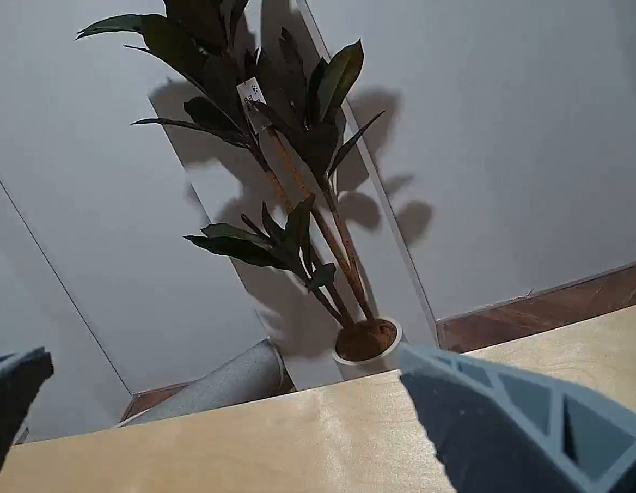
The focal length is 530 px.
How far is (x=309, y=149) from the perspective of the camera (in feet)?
4.46

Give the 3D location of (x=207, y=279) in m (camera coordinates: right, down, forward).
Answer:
(-0.392, 0.125, 1.911)

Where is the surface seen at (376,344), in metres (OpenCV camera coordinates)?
(0.173, 0.282, 1.573)

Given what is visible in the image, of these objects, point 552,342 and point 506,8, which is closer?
point 552,342

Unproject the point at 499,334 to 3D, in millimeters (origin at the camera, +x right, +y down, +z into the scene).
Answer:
(573, 277, 1738)

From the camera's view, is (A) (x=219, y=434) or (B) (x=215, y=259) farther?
(B) (x=215, y=259)

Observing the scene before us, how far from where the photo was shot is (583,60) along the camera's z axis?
1483mm

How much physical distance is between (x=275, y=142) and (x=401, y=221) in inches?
23.23

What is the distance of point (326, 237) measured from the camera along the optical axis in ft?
4.78

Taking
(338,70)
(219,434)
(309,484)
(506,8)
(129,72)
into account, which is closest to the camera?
(309,484)

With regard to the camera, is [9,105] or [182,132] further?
[9,105]

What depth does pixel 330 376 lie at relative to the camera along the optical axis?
5.959 ft

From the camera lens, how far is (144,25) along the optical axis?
1.05 metres

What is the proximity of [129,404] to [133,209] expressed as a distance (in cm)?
91.2

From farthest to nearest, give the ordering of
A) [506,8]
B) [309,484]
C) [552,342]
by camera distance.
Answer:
[506,8] → [552,342] → [309,484]

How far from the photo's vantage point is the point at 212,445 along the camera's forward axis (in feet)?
1.98

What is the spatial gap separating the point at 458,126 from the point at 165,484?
134.0 cm

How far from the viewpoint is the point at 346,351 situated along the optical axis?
159.9 cm

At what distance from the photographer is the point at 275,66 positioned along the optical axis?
1346mm

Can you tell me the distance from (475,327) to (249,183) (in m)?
0.88

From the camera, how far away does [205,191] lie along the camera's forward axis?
1568 mm

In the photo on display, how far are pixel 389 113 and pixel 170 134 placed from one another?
662 mm

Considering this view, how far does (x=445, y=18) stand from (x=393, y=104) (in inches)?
11.02
